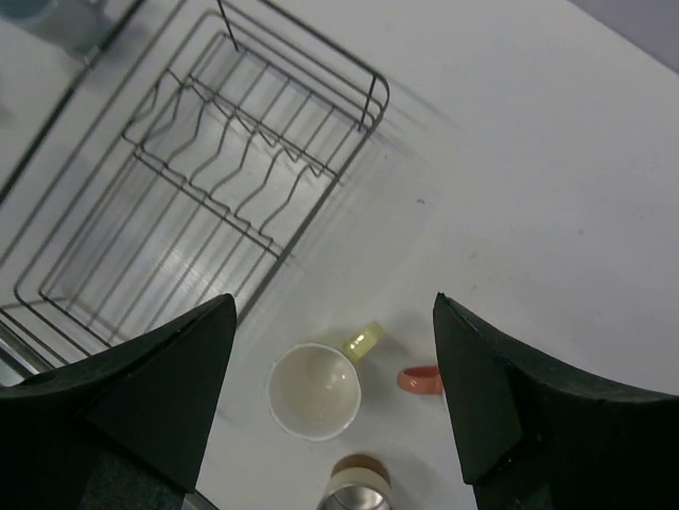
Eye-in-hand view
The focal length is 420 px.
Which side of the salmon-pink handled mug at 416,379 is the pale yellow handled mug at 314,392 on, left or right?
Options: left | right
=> left
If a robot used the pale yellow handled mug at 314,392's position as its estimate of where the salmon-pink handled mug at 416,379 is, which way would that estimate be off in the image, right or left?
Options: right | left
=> left
